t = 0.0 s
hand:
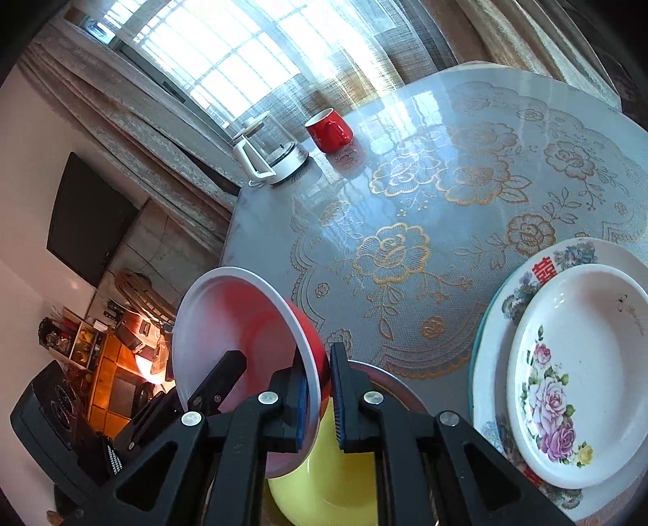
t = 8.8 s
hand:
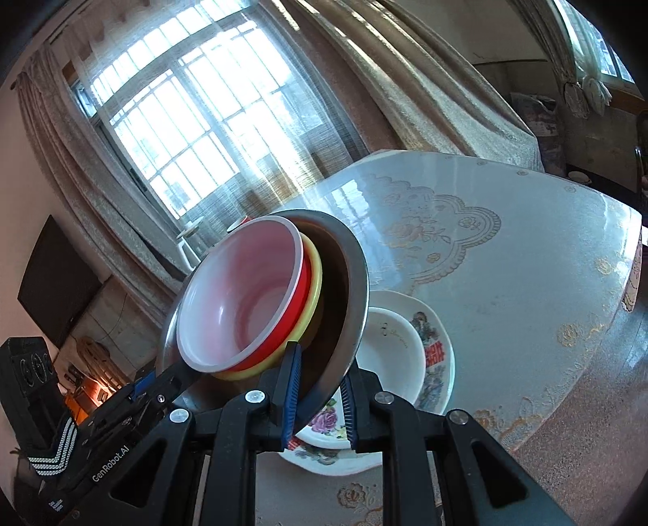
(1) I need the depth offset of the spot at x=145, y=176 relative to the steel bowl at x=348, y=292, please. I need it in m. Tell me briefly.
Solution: 0.958 meters.
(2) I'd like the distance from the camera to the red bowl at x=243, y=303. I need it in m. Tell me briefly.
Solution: About 0.196 meters from the camera.
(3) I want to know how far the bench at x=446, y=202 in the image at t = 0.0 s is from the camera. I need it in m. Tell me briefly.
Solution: Depth: 0.263 meters.
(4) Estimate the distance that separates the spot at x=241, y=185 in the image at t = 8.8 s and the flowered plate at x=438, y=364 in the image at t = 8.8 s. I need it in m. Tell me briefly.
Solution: Around 1.219 meters.
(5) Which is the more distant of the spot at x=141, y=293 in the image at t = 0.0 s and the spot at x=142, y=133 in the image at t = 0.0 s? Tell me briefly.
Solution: Farther: the spot at x=141, y=293 in the image at t = 0.0 s
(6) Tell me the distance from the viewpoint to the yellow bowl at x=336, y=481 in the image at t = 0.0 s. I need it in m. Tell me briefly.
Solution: Depth: 0.162 meters.
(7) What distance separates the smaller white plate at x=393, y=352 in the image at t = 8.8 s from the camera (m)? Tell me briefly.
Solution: About 0.233 meters.
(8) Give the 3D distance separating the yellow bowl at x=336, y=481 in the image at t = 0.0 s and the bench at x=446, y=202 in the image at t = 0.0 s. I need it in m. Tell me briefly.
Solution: approx 0.317 meters
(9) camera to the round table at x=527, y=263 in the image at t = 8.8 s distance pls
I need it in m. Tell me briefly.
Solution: It's about 0.228 meters away.
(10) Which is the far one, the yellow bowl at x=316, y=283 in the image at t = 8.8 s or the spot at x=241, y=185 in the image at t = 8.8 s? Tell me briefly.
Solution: My answer is the spot at x=241, y=185 in the image at t = 8.8 s.
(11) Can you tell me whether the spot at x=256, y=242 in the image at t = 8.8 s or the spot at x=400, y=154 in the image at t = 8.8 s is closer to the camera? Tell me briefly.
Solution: The spot at x=256, y=242 in the image at t = 8.8 s, it seems.
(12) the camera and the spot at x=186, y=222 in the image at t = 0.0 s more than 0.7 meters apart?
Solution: yes
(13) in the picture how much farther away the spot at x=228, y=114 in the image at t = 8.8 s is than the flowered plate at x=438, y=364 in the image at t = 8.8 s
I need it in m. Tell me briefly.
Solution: 0.893 meters.
